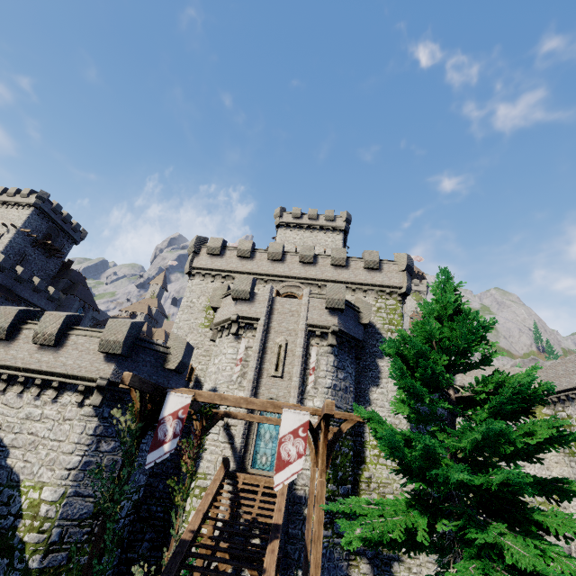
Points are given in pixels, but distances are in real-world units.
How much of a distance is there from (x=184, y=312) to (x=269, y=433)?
13.1 m

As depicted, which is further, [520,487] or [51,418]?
[51,418]

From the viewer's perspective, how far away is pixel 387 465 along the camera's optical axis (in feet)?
63.3

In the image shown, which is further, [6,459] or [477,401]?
[6,459]

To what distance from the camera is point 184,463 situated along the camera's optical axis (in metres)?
13.9

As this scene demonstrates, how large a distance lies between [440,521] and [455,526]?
1.40 feet

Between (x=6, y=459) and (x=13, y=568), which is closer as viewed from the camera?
(x=13, y=568)

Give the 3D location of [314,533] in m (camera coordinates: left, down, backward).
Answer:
(-0.70, 6.44, -7.57)

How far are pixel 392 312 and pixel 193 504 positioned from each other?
763 inches

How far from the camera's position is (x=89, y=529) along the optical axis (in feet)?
43.9

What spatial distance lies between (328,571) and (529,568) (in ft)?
50.5

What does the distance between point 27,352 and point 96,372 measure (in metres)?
4.39

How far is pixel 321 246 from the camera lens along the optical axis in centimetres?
4188

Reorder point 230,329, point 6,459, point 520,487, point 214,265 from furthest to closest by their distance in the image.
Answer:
point 214,265, point 230,329, point 6,459, point 520,487

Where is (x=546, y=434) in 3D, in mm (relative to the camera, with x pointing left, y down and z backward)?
(-5163, 2918, -5746)

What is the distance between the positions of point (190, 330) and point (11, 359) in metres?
11.2

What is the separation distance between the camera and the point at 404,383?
271 inches

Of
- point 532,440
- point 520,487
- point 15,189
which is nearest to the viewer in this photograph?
point 520,487

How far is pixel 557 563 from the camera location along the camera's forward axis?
4531 mm

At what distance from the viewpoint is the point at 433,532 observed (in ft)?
21.4

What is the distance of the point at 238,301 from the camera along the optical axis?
21.5 meters

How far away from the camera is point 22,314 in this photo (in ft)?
55.5

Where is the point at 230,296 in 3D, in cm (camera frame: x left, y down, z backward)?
(451, 68, -2275)
